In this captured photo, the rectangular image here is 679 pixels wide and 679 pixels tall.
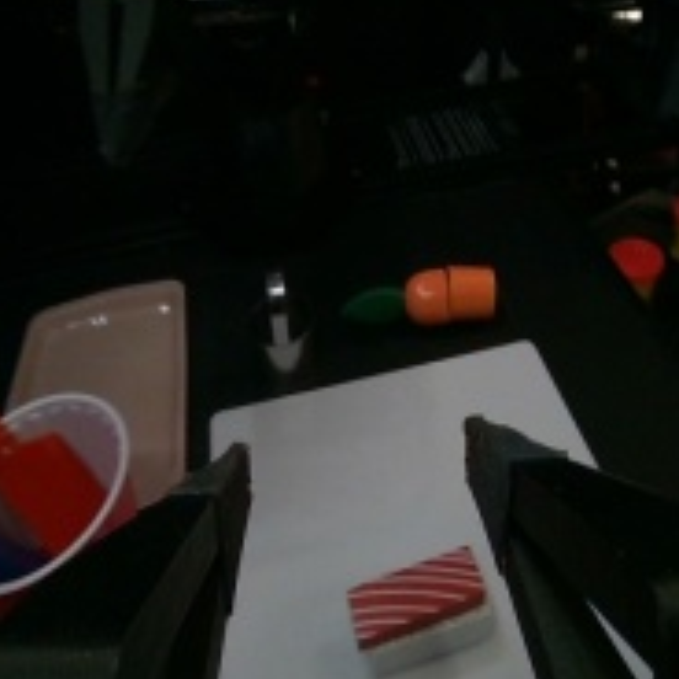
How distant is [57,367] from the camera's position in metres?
0.547

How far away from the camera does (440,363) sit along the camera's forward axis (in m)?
0.483

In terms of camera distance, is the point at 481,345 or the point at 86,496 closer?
the point at 86,496

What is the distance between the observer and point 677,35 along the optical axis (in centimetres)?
66.4

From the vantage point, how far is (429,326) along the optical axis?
519mm

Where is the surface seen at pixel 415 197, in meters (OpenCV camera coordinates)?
(0.086, -0.120, 0.659)

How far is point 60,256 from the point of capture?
0.669 metres

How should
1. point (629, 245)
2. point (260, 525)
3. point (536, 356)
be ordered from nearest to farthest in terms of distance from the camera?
1. point (260, 525)
2. point (536, 356)
3. point (629, 245)

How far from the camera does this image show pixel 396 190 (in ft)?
2.192

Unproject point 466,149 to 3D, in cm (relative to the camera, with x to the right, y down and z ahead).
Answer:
(16.0, -17.9, 73.1)

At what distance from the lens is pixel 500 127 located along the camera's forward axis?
0.756m

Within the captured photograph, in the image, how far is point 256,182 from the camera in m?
0.623

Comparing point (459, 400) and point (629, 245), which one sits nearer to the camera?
point (459, 400)

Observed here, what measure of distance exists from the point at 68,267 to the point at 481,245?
0.454 meters

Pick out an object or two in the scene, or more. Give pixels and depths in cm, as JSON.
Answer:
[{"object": "salmon sushi", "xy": [418, 603], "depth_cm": 31.8}]

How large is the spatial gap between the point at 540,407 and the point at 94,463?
32.0cm

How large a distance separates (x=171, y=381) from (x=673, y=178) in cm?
98.6

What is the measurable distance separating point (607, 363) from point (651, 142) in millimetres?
336
